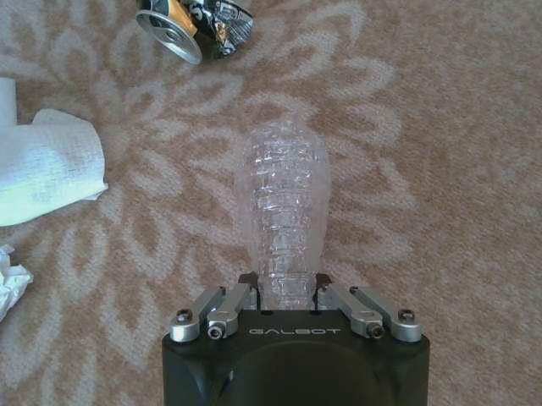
[INFO] estimated 3D distance, the flattened can at (196, 24) to the spot at (454, 378) (cm): 28.7
[INFO] the spot at (41, 103) distance to camera (cm): 27.9
[INFO] depth reading for the flattened can at (196, 24) (cm): 23.6
[INFO] more remote of the spot at (329, 57) and the spot at (454, 378): spot at (329, 57)
[INFO] measured distance the spot at (77, 331) to the spot at (445, 109) (cm): 30.4
[INFO] the spot at (391, 138) depth from viewpoint (cm): 24.2
